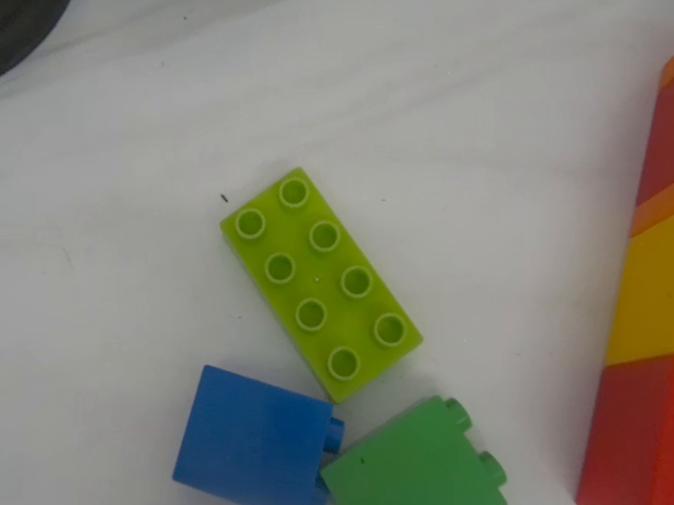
whether the spot at pixel (88, 137) is farther from the viewer than the spot at pixel (504, 472)
Format: JSON
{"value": true}
How far back from the lens is the spot at pixel (148, 208)? Answer in centimetres. Format: JSON
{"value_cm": 17.2}
I'd like to know the distance between the spot at pixel (88, 137) and the spot at pixel (285, 19). Answer in centimetres. Format: JSON
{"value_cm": 8.0}
Which is closer: the spot at pixel (285, 19), the spot at pixel (242, 263)? Format: JSON
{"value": "spot at pixel (242, 263)"}
I need to know: is the spot at pixel (419, 165) over 9 cm from the camera? Format: JSON
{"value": true}
If I'm looking through this camera, how far away is the spot at pixel (449, 62)? Answer in centimetres. Format: JSON
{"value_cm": 19.5}
How far off is the spot at pixel (504, 472) from the spot at pixel (148, 208)? Answer in centimetres. Format: JSON
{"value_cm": 13.1}
